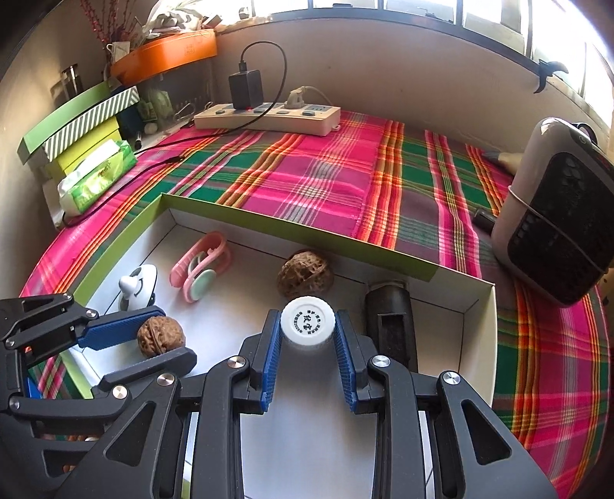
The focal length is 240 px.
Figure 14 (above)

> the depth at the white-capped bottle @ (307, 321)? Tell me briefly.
That's 110 mm.
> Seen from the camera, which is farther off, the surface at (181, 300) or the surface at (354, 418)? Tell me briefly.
The surface at (181, 300), I'd say.
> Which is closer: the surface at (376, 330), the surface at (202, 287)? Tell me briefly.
Closer: the surface at (376, 330)
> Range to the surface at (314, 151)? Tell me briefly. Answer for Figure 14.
About 257 mm.
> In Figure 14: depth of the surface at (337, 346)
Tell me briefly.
104 mm, roughly.
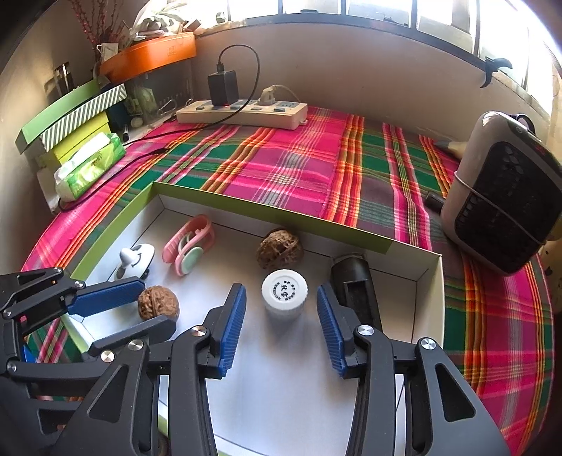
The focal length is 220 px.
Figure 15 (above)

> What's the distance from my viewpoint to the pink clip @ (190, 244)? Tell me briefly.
Estimated at 144 mm.
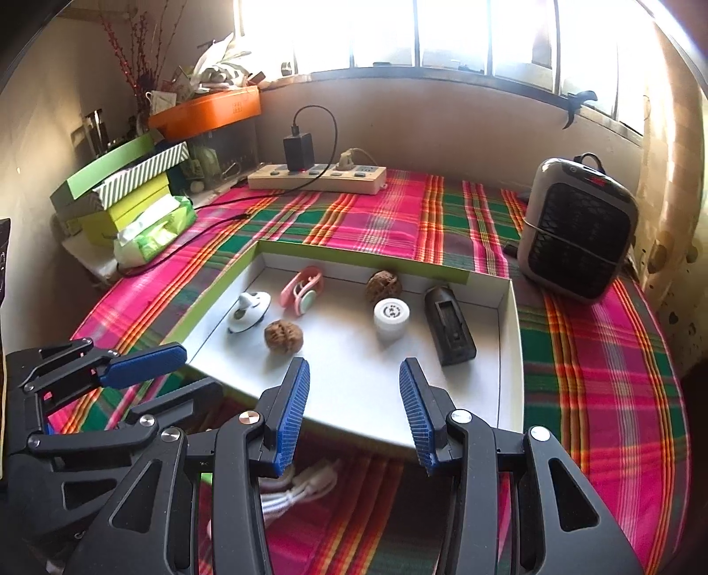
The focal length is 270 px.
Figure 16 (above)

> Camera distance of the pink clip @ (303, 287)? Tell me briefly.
It's about 235 mm away.
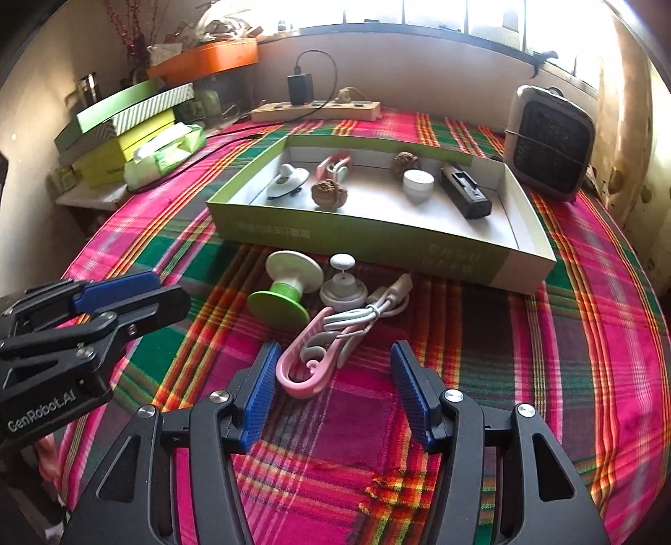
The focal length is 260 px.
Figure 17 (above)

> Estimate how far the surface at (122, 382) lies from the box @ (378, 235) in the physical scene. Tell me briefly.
Close to 190 mm.
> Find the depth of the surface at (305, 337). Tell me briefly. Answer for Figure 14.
The camera is 105 mm from the surface at (305, 337).
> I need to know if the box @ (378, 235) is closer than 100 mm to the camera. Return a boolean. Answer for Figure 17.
false
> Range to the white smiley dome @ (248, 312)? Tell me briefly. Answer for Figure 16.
Approximately 203 mm.
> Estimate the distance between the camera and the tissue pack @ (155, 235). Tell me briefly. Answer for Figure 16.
309 mm from the camera.
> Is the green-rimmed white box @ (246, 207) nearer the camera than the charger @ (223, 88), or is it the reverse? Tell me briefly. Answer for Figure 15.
That's the green-rimmed white box.
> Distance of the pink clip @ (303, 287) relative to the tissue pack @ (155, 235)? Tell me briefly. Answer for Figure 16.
About 264 mm apart.
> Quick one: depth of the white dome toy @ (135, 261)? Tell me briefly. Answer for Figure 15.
129 mm.
